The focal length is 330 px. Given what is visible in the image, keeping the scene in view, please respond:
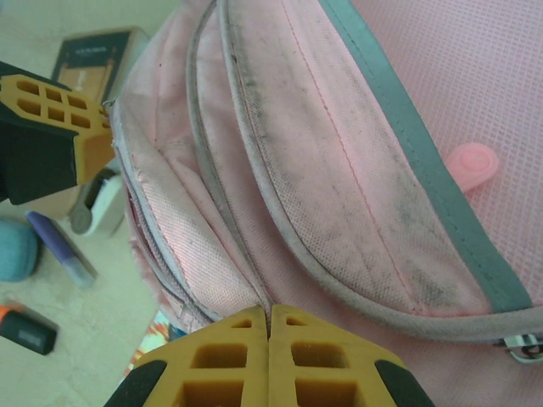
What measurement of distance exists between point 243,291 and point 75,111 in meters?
0.157

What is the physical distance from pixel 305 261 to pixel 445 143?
0.285ft

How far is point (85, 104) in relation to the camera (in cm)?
19.5

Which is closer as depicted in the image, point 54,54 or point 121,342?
point 121,342

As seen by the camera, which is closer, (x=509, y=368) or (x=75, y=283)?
(x=509, y=368)

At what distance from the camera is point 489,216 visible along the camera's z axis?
0.133 m

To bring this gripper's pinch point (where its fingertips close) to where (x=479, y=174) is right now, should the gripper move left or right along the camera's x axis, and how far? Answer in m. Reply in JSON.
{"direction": "right", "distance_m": 0.085}

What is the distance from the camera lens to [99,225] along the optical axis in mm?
302

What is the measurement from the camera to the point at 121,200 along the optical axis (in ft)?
1.005

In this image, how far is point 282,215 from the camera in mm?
117

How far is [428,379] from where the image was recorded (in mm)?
125

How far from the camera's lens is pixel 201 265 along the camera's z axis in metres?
0.100

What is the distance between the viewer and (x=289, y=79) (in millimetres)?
138

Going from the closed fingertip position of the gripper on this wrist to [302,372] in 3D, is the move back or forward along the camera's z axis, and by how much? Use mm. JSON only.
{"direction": "back", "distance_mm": 33}

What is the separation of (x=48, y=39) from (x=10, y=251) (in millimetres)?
295

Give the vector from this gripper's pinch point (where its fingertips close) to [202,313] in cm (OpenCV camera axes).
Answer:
(-2.2, -0.2, 0.6)

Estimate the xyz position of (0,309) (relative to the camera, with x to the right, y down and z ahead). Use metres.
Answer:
(-0.300, 0.118, 0.361)

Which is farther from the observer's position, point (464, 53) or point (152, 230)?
point (464, 53)

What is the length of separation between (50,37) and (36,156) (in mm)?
397

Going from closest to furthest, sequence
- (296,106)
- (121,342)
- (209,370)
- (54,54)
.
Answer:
(209,370), (296,106), (121,342), (54,54)

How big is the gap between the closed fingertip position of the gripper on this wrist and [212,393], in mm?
35

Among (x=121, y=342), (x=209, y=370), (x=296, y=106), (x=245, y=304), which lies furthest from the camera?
(x=121, y=342)

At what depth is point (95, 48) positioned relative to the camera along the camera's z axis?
0.368 m

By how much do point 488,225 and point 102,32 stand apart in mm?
421

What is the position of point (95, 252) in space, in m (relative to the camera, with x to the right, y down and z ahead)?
(-0.177, 0.050, 0.328)

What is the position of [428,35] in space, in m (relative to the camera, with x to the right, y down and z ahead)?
(0.076, -0.082, 0.161)

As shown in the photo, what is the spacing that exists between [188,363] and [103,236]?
0.292 meters
